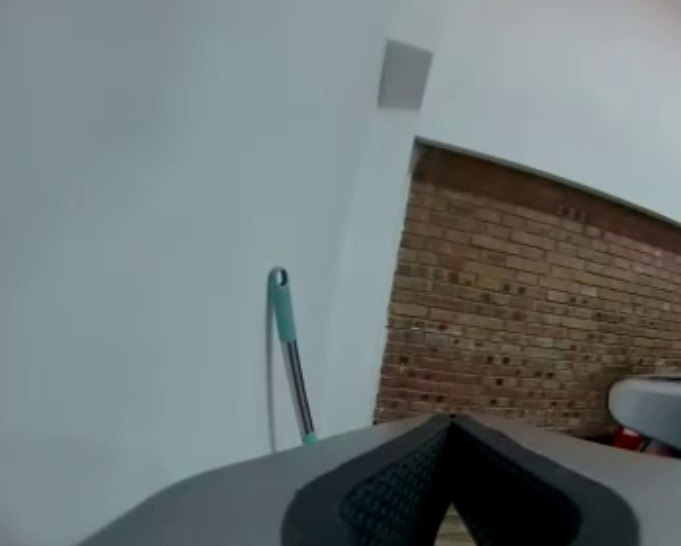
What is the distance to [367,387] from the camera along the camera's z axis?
1075 mm

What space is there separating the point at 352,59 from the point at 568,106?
3.123 ft

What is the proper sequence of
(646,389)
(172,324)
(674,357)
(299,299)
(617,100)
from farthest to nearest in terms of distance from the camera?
(674,357), (617,100), (299,299), (172,324), (646,389)

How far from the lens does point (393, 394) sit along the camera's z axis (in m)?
1.29

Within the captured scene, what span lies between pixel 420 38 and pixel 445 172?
0.52 metres

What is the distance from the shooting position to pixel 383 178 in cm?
95.9

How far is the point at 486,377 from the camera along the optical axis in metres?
1.20

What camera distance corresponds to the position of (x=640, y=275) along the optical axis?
3.154 feet

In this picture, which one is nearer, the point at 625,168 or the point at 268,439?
the point at 268,439

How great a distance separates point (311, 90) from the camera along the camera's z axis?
1.231 ft

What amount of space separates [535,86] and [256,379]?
128.0cm

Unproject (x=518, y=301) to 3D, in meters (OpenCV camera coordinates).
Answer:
(0.762, 0.129, 1.119)

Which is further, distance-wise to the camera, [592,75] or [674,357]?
[674,357]

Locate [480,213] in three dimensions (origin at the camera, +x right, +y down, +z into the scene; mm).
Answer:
(562, -252, 1096)

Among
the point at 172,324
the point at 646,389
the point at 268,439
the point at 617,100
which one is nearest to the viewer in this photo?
the point at 646,389

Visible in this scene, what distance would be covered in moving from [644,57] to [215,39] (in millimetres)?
1738

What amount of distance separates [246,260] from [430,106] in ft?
3.09

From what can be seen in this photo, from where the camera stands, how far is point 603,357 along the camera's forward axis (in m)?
1.06

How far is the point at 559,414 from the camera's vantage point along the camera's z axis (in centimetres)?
115.7

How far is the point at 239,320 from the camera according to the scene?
328 millimetres

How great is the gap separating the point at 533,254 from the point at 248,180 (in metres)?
1.20

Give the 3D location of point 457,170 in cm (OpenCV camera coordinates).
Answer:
(45.3, -42.4, 108.7)

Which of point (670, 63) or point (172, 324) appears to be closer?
point (172, 324)
